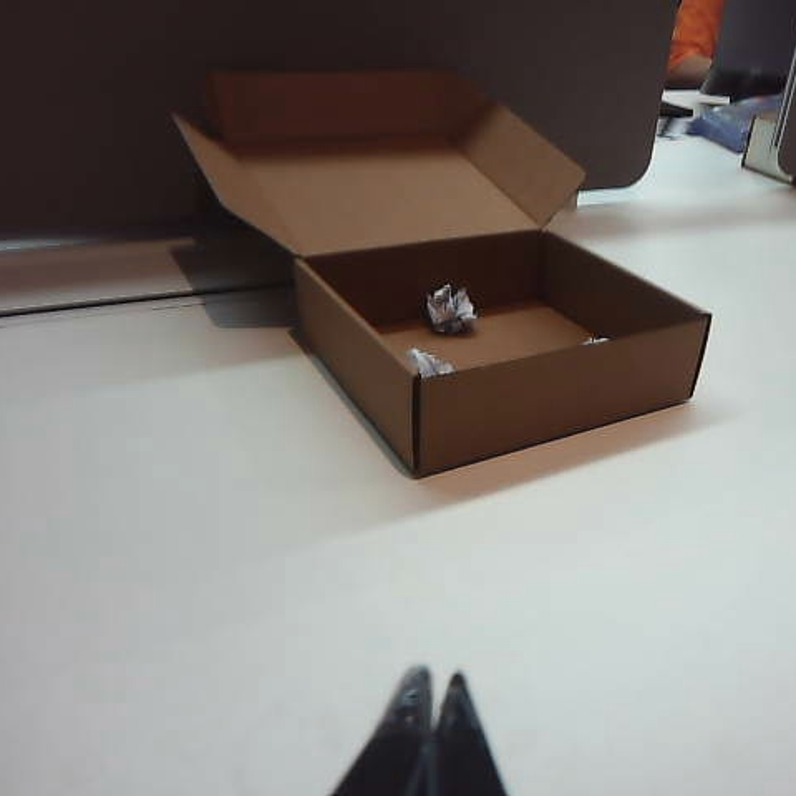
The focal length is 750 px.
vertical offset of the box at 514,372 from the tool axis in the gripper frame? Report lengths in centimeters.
10 down
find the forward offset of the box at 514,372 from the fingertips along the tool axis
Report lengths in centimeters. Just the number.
30
